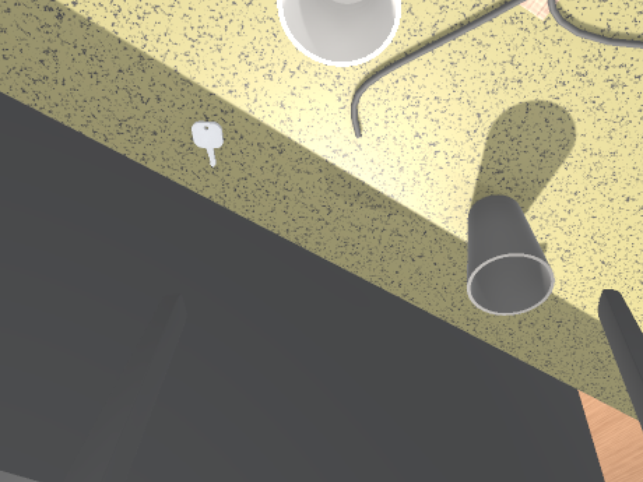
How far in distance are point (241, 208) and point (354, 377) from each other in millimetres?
228

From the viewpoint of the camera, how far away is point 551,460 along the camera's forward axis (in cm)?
77.1

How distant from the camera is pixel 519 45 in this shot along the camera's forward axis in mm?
458

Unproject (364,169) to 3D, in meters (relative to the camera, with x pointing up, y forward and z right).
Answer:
(0.065, 0.550, 0.040)

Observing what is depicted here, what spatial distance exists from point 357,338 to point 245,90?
1.094 ft

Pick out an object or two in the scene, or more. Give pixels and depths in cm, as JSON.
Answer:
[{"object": "key", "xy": [207, 137], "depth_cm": 53.9}, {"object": "cup", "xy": [340, 0], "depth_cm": 44.7}]

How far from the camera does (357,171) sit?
552 millimetres

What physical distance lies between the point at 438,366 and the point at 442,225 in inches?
9.89

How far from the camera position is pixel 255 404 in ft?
1.92

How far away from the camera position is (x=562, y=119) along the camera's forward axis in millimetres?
497

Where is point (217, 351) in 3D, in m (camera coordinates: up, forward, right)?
(-0.104, 0.598, -0.096)

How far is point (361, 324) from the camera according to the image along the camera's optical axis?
734 millimetres

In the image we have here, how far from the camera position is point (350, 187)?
56.5 centimetres

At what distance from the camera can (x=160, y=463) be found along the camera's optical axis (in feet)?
1.65
